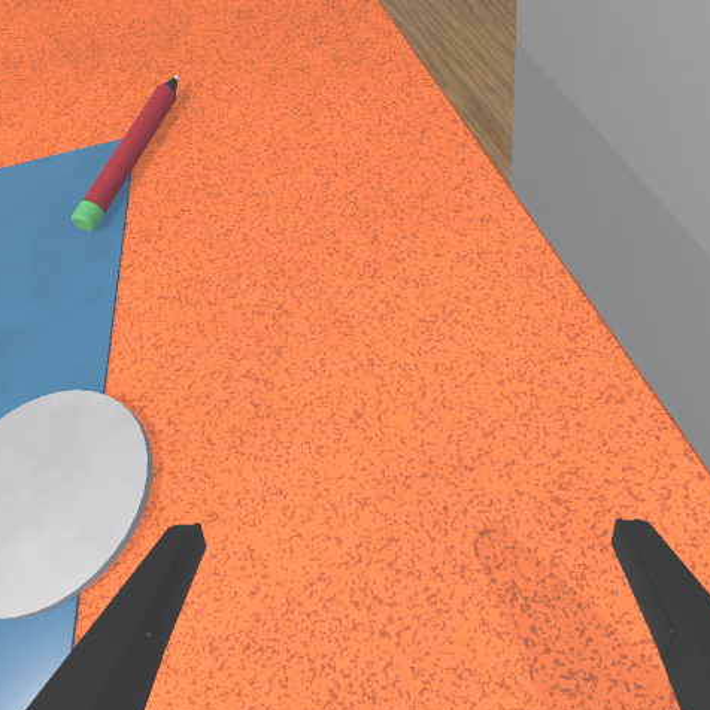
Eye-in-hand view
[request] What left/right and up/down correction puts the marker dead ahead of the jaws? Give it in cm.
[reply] 15.5 centimetres to the left / 4.7 centimetres up.
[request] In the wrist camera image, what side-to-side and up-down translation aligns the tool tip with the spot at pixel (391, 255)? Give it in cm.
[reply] 0.6 centimetres to the left / 1.3 centimetres up.
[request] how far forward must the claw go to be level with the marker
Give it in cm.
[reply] Roughly 23.4 centimetres.
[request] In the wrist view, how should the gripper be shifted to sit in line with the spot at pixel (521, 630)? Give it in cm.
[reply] 3.8 centimetres to the right / 6.9 centimetres down.
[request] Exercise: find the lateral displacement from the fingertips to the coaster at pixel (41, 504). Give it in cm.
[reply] 14.4 centimetres to the left.
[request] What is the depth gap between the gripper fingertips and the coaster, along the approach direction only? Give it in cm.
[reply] Roughly 7.6 centimetres.
